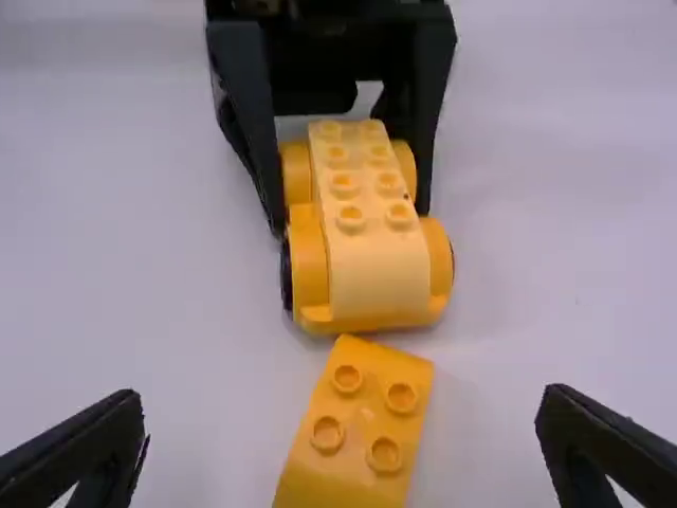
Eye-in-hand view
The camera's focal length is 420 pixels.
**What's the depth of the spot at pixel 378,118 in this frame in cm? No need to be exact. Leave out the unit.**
21

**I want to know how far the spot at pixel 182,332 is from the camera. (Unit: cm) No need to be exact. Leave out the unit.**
16

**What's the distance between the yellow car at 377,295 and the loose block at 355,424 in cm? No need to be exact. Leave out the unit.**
4

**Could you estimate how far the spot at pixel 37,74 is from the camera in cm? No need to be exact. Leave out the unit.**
29

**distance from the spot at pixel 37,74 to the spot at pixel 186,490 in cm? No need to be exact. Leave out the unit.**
31

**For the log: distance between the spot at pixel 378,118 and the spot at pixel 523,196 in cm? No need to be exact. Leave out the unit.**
8

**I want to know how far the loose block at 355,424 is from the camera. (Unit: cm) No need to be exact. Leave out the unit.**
12

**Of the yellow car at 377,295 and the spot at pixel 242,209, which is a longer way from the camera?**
spot at pixel 242,209

